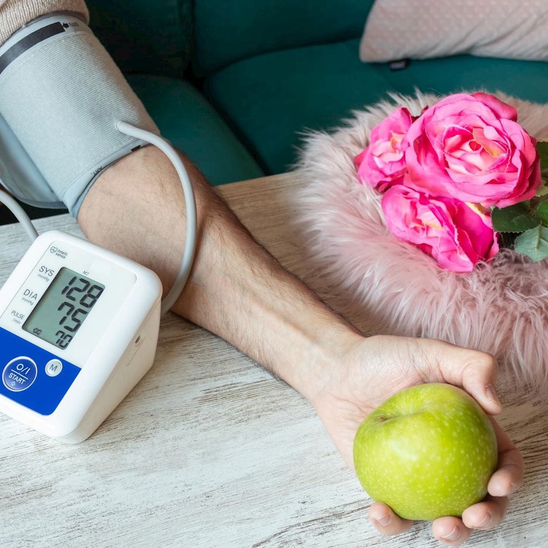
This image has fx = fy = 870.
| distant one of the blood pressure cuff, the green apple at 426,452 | blood pressure cuff |
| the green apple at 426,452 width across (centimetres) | 8.1 |
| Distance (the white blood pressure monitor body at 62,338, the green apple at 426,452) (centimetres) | 23.0 |
